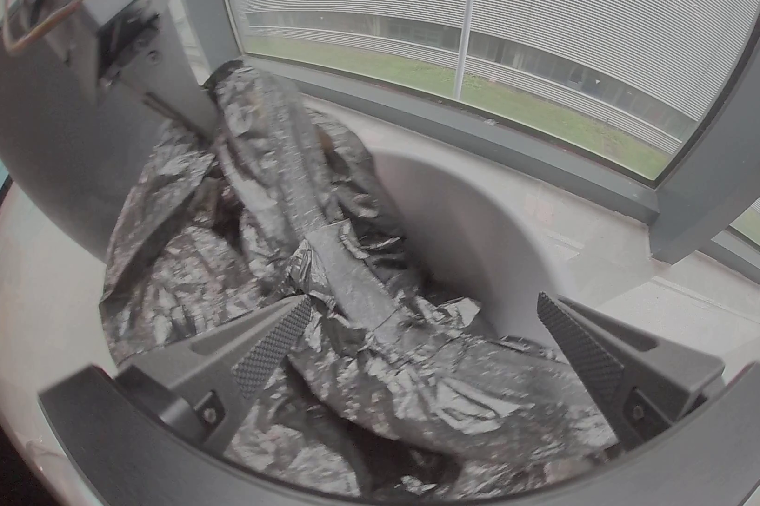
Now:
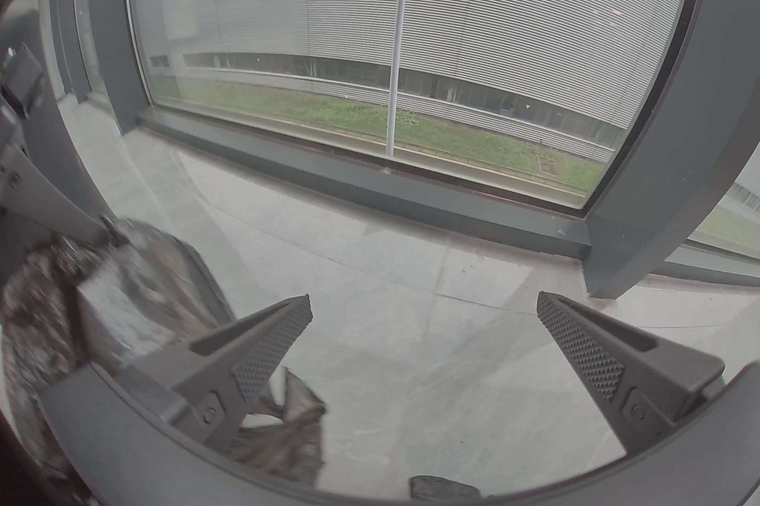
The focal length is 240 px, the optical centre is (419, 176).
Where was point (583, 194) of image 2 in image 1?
[654, 170]
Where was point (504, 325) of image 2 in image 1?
[582, 264]
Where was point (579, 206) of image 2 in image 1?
[652, 178]
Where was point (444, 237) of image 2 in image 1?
[535, 185]
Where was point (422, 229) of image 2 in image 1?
[517, 176]
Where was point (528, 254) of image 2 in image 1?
[603, 212]
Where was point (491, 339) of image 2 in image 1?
[571, 273]
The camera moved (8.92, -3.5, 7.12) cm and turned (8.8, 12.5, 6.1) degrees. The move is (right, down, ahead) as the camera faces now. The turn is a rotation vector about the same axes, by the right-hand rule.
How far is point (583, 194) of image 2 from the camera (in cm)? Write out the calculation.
In image 1: (654, 170)
Lens distortion: too large to triangulate
Depth ≈ 41.0 cm
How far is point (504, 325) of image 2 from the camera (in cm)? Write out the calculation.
In image 1: (582, 264)
Lens distortion: too large to triangulate
Depth ≈ 29.5 cm
